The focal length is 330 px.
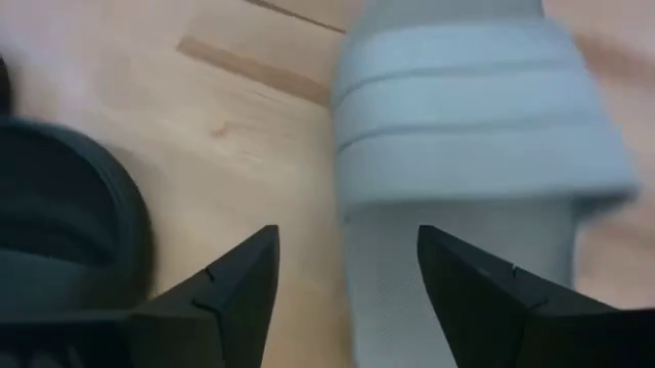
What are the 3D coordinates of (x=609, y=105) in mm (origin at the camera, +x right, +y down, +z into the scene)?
(145, -40, 167)

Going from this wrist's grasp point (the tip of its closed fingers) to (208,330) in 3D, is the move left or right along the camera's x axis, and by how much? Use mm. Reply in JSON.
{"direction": "left", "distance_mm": 29}

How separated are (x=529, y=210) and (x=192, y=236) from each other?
0.166 m

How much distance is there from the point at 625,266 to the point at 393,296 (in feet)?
0.356

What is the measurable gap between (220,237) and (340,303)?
0.223 feet

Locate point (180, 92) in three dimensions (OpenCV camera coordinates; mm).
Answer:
(-81, -51, 186)

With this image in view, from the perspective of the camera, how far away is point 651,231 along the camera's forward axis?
0.507 ft

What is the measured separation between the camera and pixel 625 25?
6.89 inches

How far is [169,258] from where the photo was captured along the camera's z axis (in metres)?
0.168

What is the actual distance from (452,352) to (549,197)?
108 millimetres

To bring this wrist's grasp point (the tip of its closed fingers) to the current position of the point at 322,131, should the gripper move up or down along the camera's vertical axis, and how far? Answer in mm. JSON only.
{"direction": "up", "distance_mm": 46}

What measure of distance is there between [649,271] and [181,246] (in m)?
0.223

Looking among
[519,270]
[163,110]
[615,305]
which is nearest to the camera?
[519,270]

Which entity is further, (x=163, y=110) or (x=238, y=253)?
(x=163, y=110)

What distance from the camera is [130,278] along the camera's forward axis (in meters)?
0.149

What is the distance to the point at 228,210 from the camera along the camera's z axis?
171 mm

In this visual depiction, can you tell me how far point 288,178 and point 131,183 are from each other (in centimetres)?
7.7

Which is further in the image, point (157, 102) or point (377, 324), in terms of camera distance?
point (157, 102)

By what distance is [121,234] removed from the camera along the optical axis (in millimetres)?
147

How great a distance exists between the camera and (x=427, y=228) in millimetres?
106

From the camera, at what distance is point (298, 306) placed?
159 millimetres

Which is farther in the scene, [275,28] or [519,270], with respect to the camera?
[275,28]

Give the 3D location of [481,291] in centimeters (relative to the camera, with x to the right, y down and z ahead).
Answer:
(3.5, 2.4, 7.3)

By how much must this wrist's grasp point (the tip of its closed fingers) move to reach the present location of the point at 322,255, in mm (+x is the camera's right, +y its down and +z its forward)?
(-12, 16, 54)

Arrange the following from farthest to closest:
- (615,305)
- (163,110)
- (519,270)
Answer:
1. (163,110)
2. (615,305)
3. (519,270)

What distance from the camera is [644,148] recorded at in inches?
6.38

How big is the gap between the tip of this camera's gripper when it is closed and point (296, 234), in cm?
6.3
